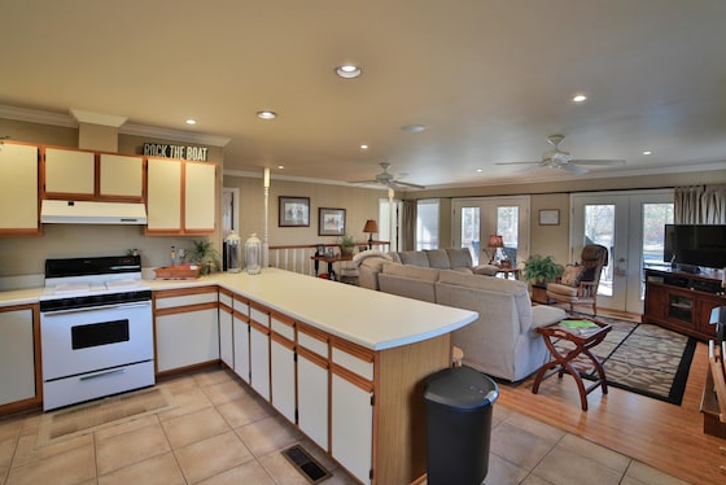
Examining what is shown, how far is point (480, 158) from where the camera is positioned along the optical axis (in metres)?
5.27

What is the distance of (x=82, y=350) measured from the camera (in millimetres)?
2988

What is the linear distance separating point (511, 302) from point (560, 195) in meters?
4.85

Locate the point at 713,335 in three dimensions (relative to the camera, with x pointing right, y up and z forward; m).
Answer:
(4.56, -1.20, 4.59)

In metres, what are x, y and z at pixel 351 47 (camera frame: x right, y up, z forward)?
(-0.06, 1.11, 2.00)

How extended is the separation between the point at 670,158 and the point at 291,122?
541 centimetres

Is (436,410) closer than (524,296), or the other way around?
(436,410)

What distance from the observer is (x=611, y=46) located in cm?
190

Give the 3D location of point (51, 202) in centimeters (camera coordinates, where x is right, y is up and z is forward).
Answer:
(-268, 34, 310)

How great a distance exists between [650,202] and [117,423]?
304 inches

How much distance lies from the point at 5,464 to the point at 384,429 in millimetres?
2440

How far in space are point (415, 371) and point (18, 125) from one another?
13.0 ft

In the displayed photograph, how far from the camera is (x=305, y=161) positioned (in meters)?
5.93

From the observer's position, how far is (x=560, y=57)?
2049 mm

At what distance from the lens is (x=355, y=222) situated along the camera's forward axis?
30.8 feet

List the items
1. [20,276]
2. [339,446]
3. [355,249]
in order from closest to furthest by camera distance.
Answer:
1. [339,446]
2. [20,276]
3. [355,249]

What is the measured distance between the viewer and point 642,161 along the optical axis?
5292mm

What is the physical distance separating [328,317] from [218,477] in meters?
1.17

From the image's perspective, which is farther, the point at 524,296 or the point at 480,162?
the point at 480,162

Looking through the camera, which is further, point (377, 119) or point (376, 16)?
point (377, 119)

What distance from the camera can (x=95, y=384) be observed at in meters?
3.07

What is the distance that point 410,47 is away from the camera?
1982 millimetres

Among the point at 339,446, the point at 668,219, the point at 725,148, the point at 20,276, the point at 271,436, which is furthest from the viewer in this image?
the point at 668,219
